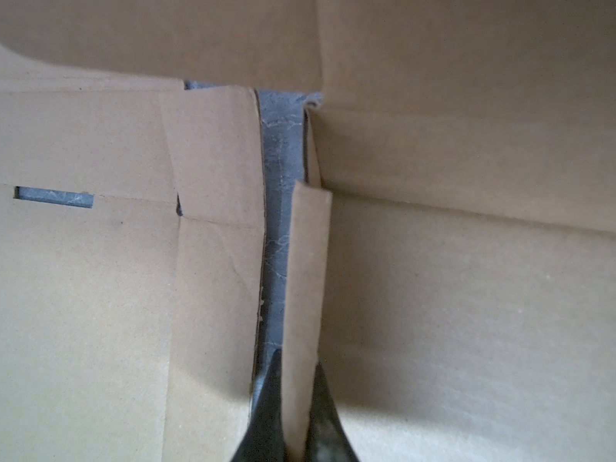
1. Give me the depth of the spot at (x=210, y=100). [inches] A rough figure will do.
4 in
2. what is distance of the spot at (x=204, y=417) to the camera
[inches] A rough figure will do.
4 in
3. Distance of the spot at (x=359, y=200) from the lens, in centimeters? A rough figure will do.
10 cm
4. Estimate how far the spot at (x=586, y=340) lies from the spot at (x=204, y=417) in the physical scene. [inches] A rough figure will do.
6 in
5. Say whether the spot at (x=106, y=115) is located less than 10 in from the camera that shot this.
Yes
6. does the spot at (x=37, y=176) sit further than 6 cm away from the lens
Yes
